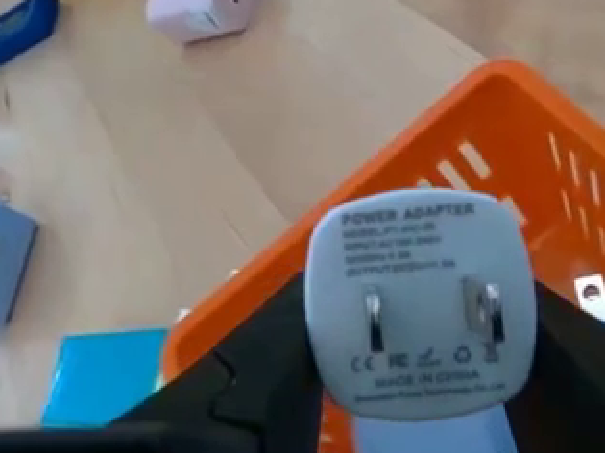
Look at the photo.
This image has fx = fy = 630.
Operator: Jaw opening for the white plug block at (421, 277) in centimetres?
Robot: 3.0
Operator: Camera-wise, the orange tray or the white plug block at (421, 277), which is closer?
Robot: white plug block
